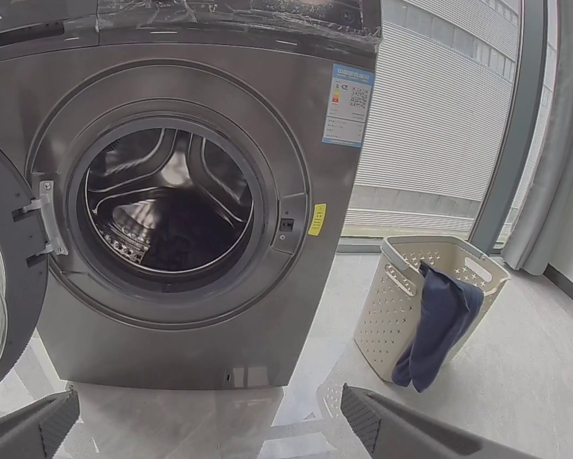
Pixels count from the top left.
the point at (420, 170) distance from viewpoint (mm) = 1498
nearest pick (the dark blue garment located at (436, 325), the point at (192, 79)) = point at (192, 79)
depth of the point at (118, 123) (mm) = 316
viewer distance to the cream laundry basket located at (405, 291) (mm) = 689
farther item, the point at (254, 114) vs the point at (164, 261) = point at (164, 261)
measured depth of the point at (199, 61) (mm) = 315
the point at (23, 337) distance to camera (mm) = 293
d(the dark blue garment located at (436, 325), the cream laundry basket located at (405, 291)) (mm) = 119
